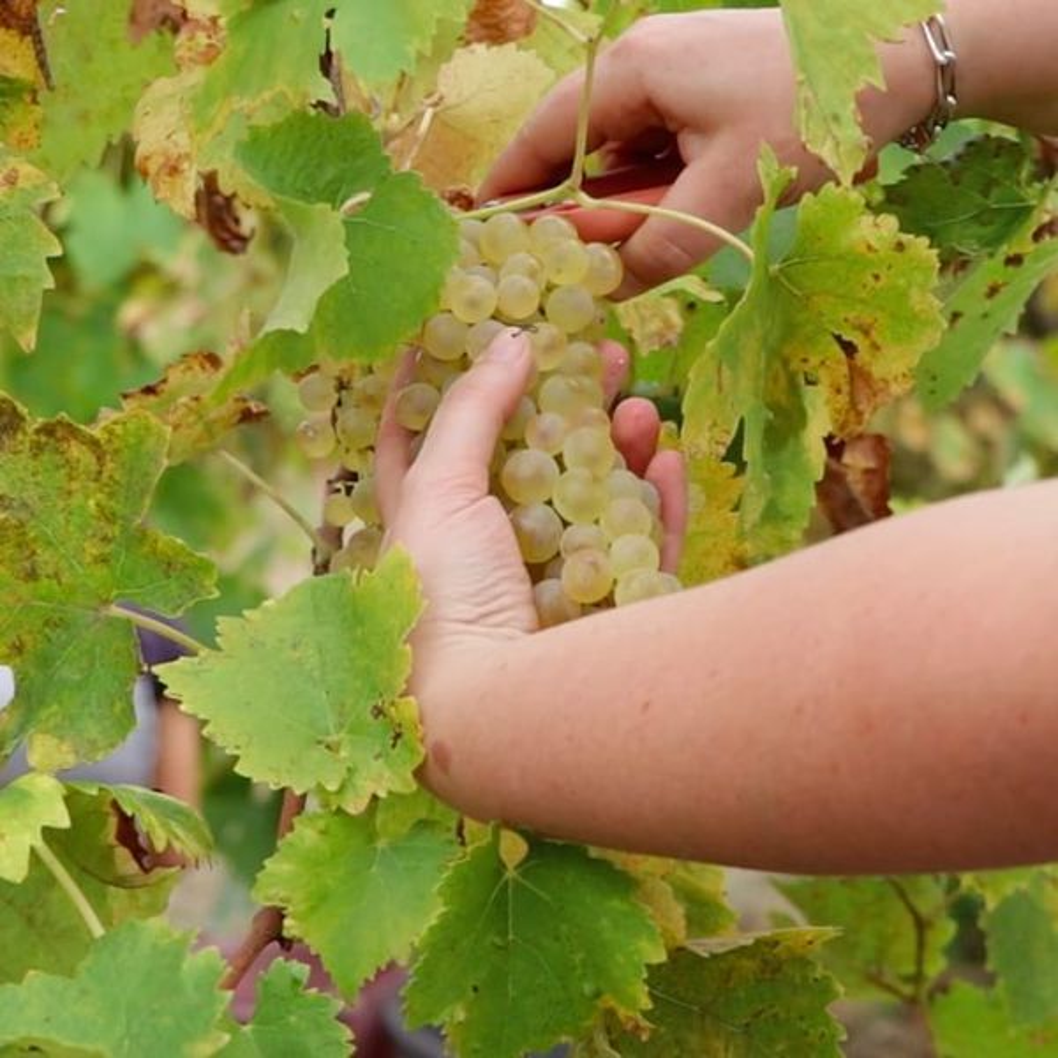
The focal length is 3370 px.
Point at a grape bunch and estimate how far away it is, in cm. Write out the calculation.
Position in the image: (538, 439)
Edges: (461, 224), (591, 609)
Size in the image = √((591 - 461)² + (609 - 224)²) = 406 px
Real size ≈ 13.3 cm
Distance = focal length · real size / size in the image = 3370 · 13.3 / 406 = 110.4 cm
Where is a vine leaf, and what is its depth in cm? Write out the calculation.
Position in the image: (808, 353)
Edges: (706, 536), (871, 216)
Size in the image = √((871 - 706)² + (536 - 216)²) = 360 px
Real size ≈ 12.2 cm
Distance = focal length · real size / size in the image = 3370 · 12.2 / 360 = 114.2 cm
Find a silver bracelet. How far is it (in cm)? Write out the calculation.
Position in the image: (942, 85)
Edges: (924, 149), (942, 16)
Size in the image = √((942 - 924)² + (149 - 16)²) = 134 px
Real size ≈ 4.9 cm
Distance = focal length · real size / size in the image = 3370 · 4.9 / 134 = 123.2 cm
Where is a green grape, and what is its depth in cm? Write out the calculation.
Position in the image: (536, 531)
Edges: (529, 505), (545, 561)
Size in the image = √((545 - 529)² + (561 - 505)²) = 58 px
Real size ≈ 1.9 cm
Distance = focal length · real size / size in the image = 3370 · 1.9 / 58 = 110.4 cm
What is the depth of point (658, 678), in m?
0.97
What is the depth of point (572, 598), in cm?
106.3
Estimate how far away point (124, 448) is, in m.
1.10
